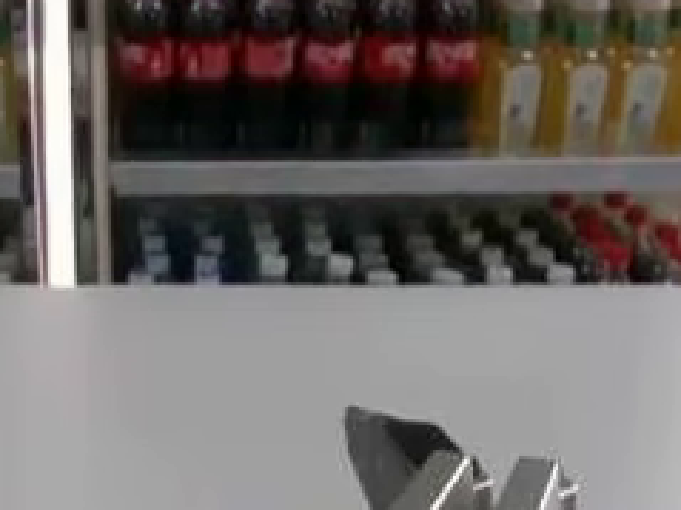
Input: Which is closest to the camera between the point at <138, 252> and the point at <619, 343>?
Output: The point at <619, 343> sits closer.
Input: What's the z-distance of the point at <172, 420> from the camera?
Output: 44.5 cm or so.
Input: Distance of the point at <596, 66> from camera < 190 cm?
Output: yep
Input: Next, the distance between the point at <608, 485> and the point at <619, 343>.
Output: Straight line: 14.3 cm.
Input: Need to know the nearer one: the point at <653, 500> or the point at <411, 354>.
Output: It looks like the point at <653, 500> is nearer.
